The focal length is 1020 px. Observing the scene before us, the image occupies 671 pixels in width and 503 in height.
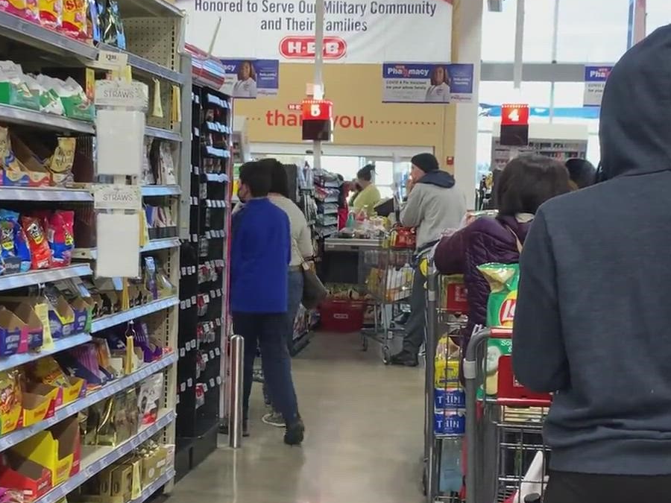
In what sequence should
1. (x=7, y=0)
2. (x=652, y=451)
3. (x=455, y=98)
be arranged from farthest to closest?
(x=455, y=98) > (x=7, y=0) > (x=652, y=451)

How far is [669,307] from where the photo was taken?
183 centimetres

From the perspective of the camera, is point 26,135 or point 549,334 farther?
point 26,135

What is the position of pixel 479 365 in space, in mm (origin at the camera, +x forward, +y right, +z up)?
(2762, 391, -311)

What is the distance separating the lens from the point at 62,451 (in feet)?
13.2

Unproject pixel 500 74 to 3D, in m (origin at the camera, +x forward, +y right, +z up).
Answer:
(17.60, 2.82, 3.02)

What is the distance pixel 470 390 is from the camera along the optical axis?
2697 mm

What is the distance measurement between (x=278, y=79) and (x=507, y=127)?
12.8 feet

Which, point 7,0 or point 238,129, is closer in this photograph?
point 7,0

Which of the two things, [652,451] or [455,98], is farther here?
[455,98]

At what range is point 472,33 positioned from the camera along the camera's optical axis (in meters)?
14.7

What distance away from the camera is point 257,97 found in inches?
546

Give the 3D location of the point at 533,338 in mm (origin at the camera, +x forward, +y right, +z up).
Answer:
(1948, 380, -167)

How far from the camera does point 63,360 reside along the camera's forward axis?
14.1ft

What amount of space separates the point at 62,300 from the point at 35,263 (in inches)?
12.8

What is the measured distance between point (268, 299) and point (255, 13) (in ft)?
28.5

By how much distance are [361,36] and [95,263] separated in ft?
34.5

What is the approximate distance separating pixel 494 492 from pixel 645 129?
1.08 metres

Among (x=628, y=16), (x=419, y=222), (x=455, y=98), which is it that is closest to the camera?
(x=419, y=222)

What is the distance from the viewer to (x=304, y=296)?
8.08m

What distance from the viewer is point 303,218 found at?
8016 mm

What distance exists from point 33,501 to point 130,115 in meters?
1.54

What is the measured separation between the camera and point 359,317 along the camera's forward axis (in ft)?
39.5
